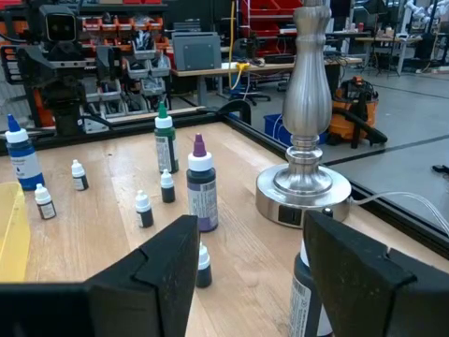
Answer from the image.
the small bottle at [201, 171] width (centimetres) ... 3
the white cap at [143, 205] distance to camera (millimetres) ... 372
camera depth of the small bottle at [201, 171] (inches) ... 13
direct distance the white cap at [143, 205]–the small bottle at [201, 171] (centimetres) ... 9
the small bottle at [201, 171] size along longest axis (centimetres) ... 12
